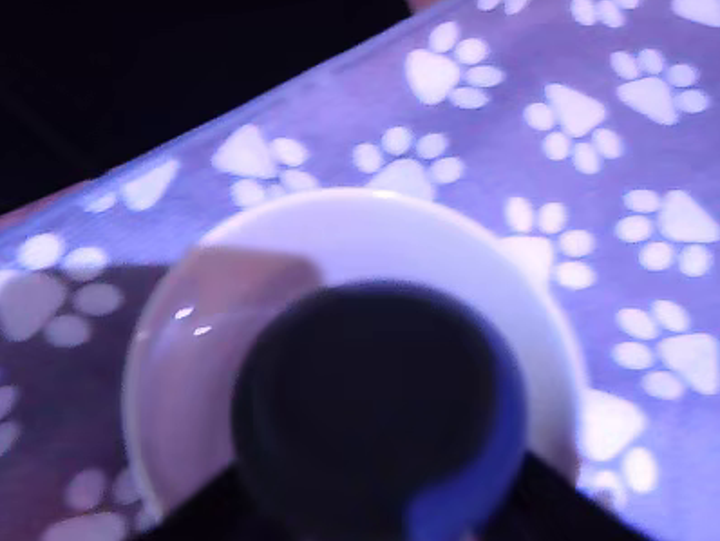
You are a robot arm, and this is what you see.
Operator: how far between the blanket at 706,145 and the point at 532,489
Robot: 21.2 cm
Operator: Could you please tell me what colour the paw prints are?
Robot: White, with a purplish tint
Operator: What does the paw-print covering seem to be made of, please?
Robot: It seems to be made of soft fabric.
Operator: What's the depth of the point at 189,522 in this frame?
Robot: 9.4 cm
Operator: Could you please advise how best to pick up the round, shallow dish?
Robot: Gently, by its rim
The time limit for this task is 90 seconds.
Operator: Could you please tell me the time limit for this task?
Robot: The time limit for this task is 90 seconds.
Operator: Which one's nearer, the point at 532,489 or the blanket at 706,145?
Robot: the point at 532,489
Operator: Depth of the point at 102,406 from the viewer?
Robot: 20.7 cm
